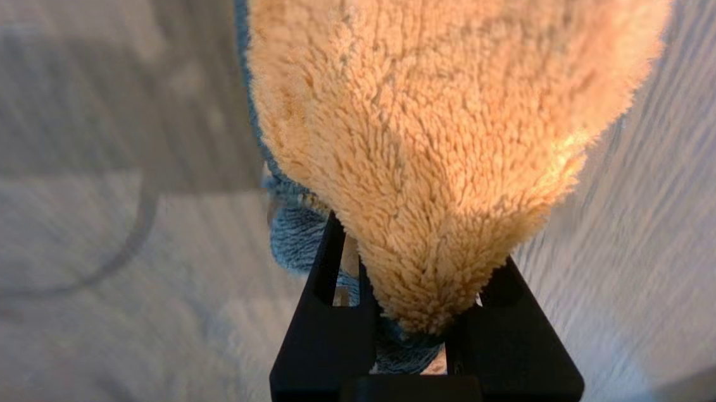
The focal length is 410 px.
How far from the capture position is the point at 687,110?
13.8 centimetres

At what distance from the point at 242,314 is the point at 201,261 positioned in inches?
1.60

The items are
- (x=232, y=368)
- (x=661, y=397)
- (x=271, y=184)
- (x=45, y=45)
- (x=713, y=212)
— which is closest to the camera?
(x=45, y=45)

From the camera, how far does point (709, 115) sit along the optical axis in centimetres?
14.1

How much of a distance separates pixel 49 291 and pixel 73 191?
0.197ft

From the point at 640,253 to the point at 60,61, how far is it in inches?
9.54

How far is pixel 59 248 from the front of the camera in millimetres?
146

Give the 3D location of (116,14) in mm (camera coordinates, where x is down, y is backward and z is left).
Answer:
(-44, -95, 57)

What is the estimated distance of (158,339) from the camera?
0.19 meters

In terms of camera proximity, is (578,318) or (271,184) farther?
(578,318)

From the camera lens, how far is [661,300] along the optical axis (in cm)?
23.6

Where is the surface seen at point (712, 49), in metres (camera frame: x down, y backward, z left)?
(-0.048, -0.122, -0.112)

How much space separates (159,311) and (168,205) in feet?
0.22

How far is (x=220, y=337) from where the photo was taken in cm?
19.9

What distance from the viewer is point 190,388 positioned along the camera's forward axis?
0.768ft

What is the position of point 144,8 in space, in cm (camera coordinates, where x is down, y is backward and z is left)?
(-4.5, -9.5, 5.0)

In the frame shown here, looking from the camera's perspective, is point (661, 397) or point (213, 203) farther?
point (661, 397)

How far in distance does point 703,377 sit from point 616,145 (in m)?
0.33

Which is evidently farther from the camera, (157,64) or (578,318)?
(578,318)

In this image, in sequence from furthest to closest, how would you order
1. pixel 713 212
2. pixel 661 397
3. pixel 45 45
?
pixel 661 397 → pixel 713 212 → pixel 45 45

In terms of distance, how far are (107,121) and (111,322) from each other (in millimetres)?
109

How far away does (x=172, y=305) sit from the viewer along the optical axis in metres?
0.18

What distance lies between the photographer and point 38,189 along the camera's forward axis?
5.01 inches
